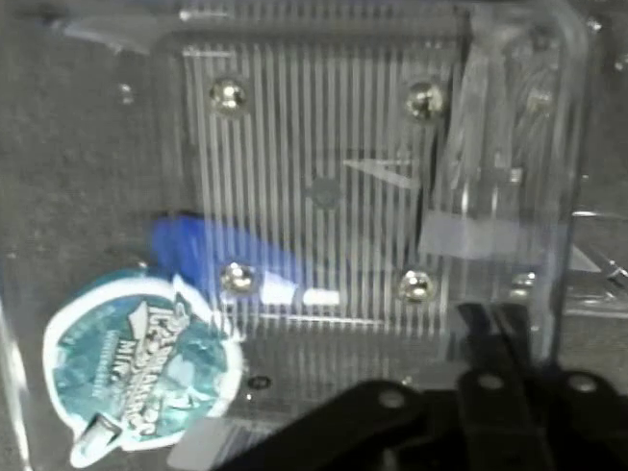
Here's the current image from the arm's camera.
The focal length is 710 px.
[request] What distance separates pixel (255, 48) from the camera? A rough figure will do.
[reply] 187 mm.
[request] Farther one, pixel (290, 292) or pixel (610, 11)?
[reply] Pixel (610, 11).
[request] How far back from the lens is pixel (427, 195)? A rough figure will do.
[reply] 196 mm.
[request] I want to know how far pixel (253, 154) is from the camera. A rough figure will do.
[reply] 201 mm.
